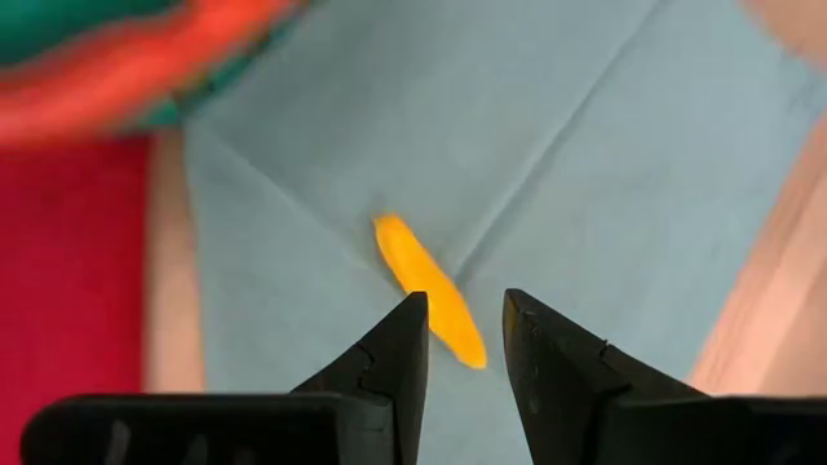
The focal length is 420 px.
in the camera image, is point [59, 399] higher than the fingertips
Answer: no
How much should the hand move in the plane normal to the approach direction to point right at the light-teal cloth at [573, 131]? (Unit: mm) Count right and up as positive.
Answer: [63, 35]
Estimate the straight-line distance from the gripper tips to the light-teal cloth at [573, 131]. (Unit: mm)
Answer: 128
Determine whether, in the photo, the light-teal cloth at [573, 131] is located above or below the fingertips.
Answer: above
